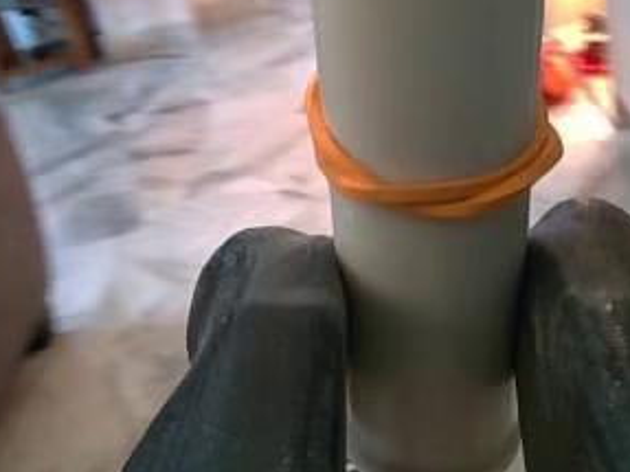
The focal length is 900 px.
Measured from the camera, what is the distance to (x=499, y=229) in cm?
8.2

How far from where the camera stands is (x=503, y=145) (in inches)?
3.06

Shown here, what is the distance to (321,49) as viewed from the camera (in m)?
0.078

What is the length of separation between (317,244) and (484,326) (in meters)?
0.019

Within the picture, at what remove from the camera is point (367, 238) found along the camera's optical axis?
0.084m

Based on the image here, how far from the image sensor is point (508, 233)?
0.274 ft

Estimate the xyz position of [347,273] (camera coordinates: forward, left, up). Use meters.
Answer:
(0.090, -0.003, -0.004)

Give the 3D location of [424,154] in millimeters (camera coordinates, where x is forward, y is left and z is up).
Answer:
(76, -9, 7)

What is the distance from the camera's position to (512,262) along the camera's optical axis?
0.086m

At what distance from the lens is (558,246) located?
8.9cm

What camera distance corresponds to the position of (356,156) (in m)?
0.080

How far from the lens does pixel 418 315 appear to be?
0.088m

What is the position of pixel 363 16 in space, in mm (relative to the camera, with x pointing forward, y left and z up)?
(72, -4, 18)
